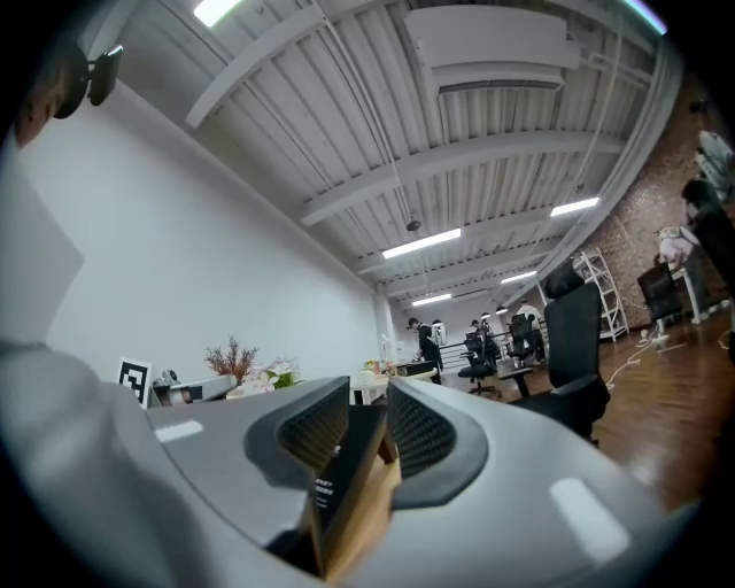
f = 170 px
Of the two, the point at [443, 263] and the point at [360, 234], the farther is the point at [443, 263].
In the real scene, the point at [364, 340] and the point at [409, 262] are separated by 2.1 metres, point to point.
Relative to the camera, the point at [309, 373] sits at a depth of 1.8 metres.
